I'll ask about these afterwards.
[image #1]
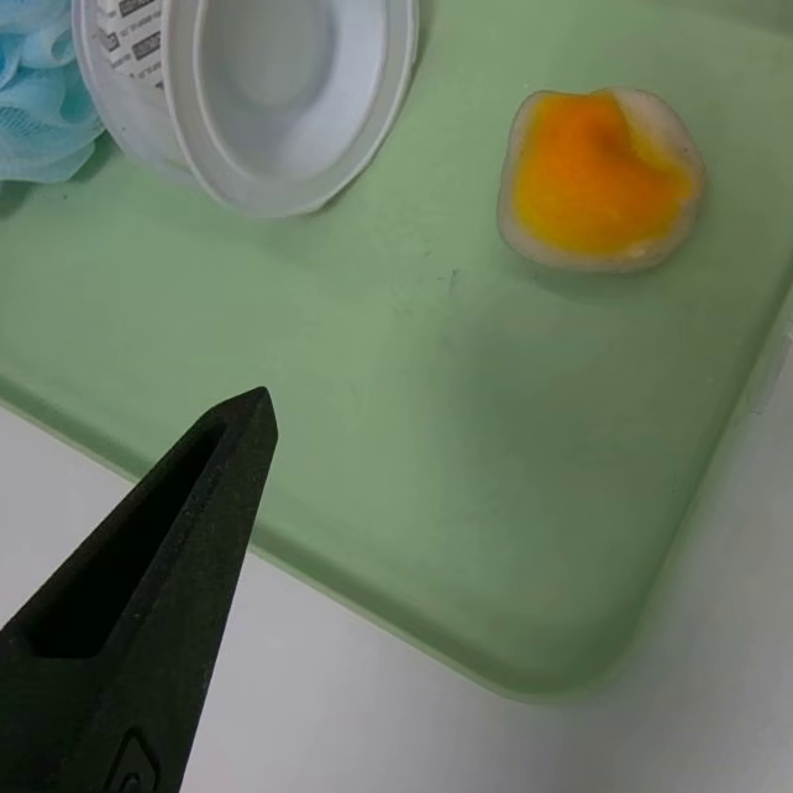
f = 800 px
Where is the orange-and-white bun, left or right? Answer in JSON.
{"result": "right"}

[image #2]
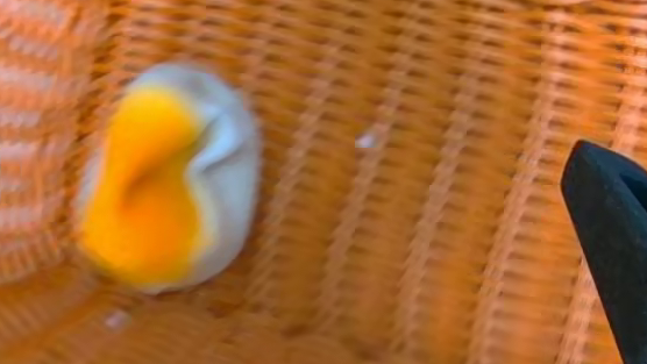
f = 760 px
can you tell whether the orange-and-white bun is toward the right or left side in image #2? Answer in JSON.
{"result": "left"}

